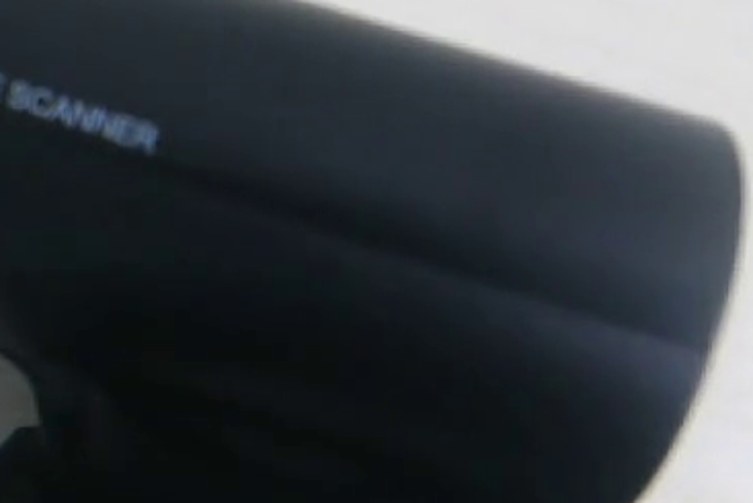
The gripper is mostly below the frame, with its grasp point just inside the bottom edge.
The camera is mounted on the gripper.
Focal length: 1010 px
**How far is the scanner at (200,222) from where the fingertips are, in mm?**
around 41 millimeters

